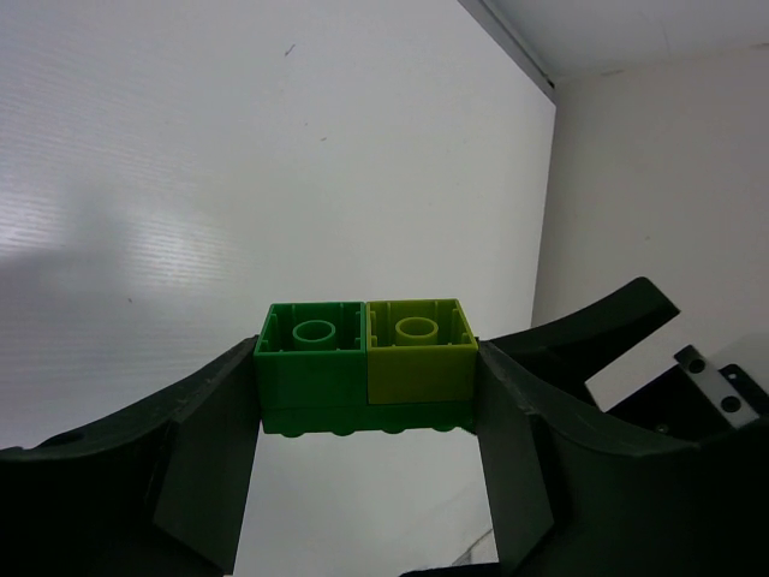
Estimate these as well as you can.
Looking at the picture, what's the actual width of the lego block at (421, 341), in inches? Maybe 1.2 inches.
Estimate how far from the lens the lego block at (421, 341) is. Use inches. Around 5.5 inches.
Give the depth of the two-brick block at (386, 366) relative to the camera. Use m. It's roughly 0.133 meters from the lens.
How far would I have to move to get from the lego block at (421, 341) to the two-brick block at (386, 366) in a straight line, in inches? They're about 0.5 inches apart.
